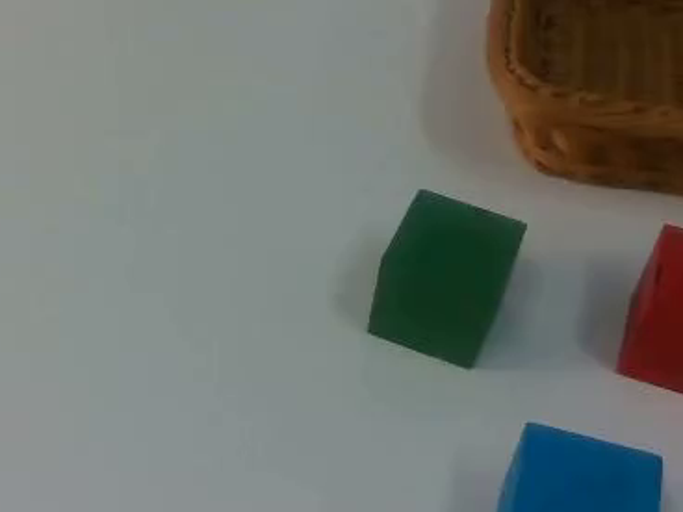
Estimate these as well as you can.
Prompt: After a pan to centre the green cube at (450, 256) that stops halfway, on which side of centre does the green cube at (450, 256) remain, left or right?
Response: Right.

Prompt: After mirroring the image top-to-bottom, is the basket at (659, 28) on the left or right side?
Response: Right.

